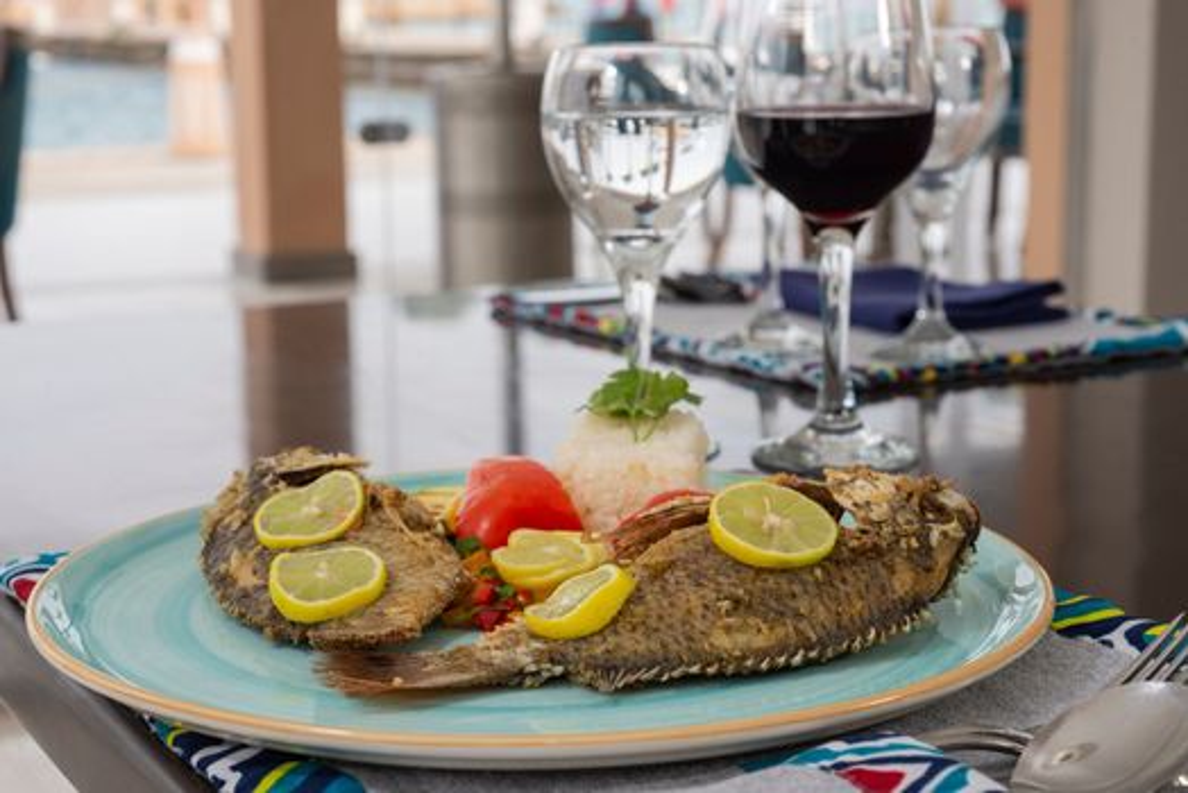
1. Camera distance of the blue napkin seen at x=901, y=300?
About 1.66 meters.
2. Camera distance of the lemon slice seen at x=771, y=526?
About 0.81 meters.
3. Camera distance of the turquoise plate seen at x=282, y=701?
About 0.80 meters.
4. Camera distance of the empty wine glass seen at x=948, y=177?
About 1.55 meters.
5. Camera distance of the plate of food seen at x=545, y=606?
About 0.80 meters.
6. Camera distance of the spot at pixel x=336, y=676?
About 0.79 meters.
